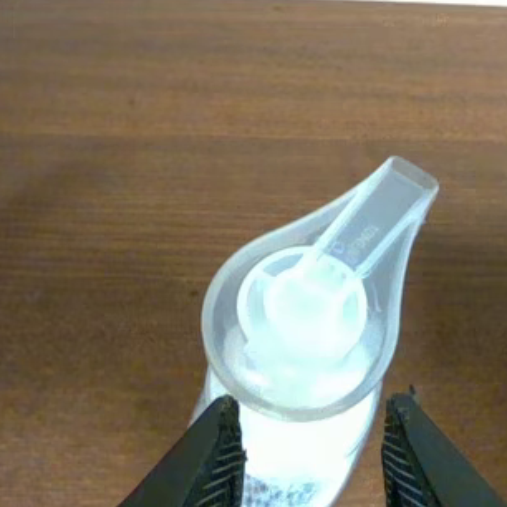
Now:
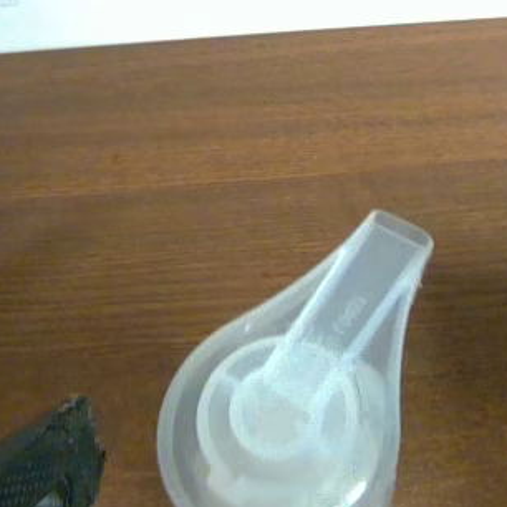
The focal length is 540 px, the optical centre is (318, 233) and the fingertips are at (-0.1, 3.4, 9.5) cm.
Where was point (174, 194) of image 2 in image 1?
[185, 143]
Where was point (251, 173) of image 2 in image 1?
[260, 130]
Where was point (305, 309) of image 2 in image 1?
[330, 226]
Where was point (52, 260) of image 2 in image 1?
[65, 194]
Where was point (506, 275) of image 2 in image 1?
[490, 249]
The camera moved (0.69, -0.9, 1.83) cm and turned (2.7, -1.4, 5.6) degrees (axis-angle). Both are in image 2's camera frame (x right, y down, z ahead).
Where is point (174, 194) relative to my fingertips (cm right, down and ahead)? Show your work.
Match in image 1: (185, 143)
Lens distortion: small
With the camera's turn undone = (185, 143) rotated by (-2.7, 1.4, -5.6) degrees = (193, 182)
Parallax in x = 193 - 174 = 19 px
Pixels from centre = 193 - 318 = -125 px
Depth = (focal length * move right - pixels from centre * move ahead) / parallax = (540 * 0.69 - (-125) * 1.83) / 19 = (372.6 - (-228.75)) / 19 = 601.35 / 19 = 31.7 cm
Right of the camera = (x - centre x) * depth / focal length = (174 - 318) * 31.7 / 540 = -8.5 cm
Down from the camera = (y - centre y) * depth / focal length = (194 - 233) * 31.7 / 540 = -2.3 cm
Offset = (right, down, depth) - fingertips = (-8.5, -2.3, 31.7) - (-0.1, 3.4, 9.5) = (-8.4, -5.7, 22.2) cm
If I closed now, would that point be between the fingertips? no
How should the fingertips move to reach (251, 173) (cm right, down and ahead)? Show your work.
Match in image 1: (260, 130)
Lens distortion: small
With the camera's turn undone = (260, 130) rotated by (-2.7, 1.4, -5.6) degrees = (265, 162)
Parallax in x = 265 - 251 = 14 px
Pixels from centre = 265 - 318 = -53 px
Depth = (focal length * move right - pixels from centre * move ahead) / parallax = (540 * 0.69 - (-53) * 1.83) / 14 = (372.6 - (-96.99)) / 14 = 469.59 / 14 = 33.5 cm
Right of the camera = (x - centre x) * depth / focal length = (251 - 318) * 33.5 / 540 = -4.2 cm
Down from the camera = (y - centre y) * depth / focal length = (173 - 233) * 33.5 / 540 = -3.7 cm
Offset = (right, down, depth) - fingertips = (-4.2, -3.7, 33.5) - (-0.1, 3.4, 9.5) = (-4.1, -7.1, 24.0) cm
If I closed now, would that point be between the fingertips? no
